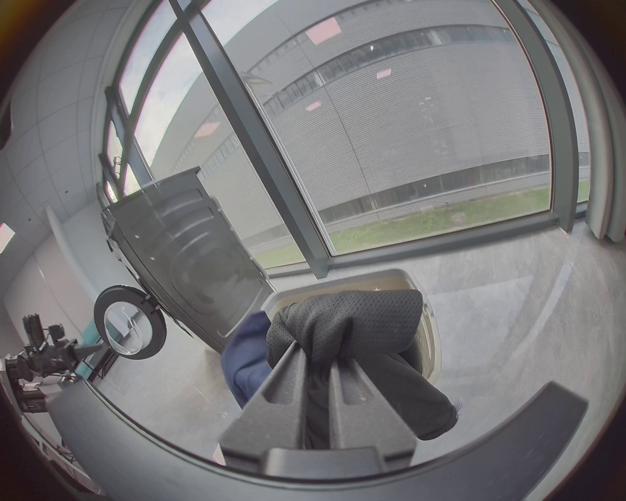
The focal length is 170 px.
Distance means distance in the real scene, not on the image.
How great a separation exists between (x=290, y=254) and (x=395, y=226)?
29.84 inches

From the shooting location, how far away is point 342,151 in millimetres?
730

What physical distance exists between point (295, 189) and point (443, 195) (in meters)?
0.766

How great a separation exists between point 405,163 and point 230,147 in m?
0.962

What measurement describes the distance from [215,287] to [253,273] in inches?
7.64

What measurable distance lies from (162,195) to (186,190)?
0.092 m

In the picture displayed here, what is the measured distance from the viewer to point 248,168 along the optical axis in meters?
0.908

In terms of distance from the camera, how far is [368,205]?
85.1 centimetres

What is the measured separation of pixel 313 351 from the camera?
0.071m

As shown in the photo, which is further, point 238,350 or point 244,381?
point 238,350

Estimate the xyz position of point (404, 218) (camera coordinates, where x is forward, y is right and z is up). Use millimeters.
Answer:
(815, 477, 169)

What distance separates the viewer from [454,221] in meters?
0.718

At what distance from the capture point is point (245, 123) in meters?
0.636

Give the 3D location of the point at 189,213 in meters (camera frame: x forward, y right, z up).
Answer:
(0.524, -0.450, 0.134)

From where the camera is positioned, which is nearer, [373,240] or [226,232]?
[226,232]

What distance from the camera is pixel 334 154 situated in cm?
75.2

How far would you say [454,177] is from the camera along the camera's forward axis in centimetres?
60.5

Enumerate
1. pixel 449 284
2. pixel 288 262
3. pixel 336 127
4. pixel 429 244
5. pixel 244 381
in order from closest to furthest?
pixel 244 381, pixel 449 284, pixel 336 127, pixel 429 244, pixel 288 262

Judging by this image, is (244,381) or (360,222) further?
(360,222)

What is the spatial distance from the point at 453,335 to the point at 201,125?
165.4 centimetres

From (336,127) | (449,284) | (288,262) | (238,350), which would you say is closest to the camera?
(238,350)

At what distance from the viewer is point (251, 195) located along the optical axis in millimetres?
1038

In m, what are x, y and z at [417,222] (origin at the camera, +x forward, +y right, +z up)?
(0.802, 0.548, 0.144)
